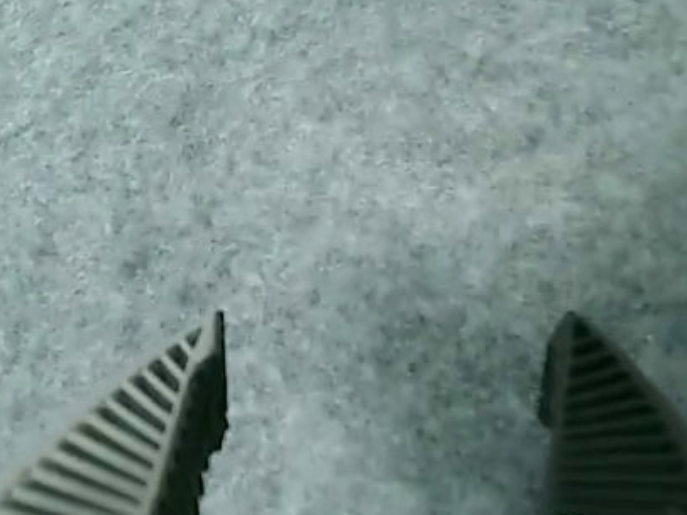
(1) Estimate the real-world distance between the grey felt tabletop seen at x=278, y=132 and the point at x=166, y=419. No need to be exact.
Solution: Around 3 inches.
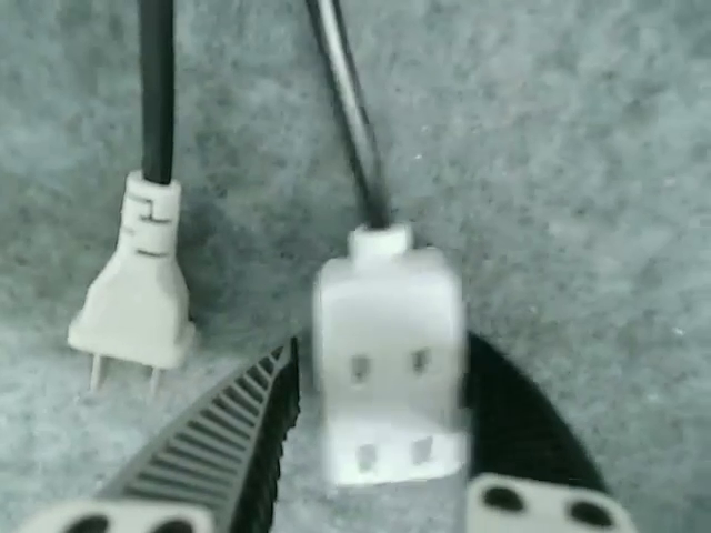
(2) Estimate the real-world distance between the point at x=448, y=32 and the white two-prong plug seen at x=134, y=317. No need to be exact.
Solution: Around 4 inches.
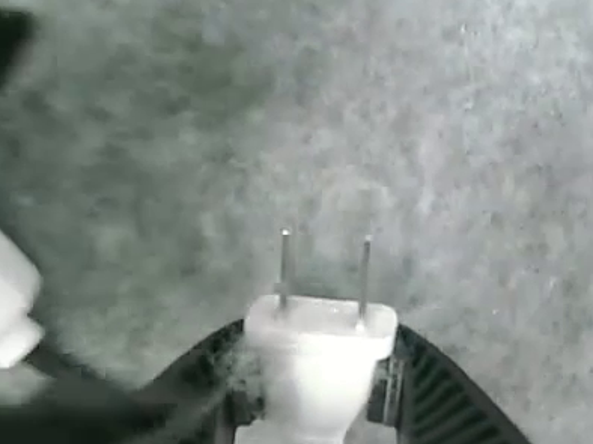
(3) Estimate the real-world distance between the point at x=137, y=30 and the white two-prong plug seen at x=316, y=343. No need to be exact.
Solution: Around 4 inches.
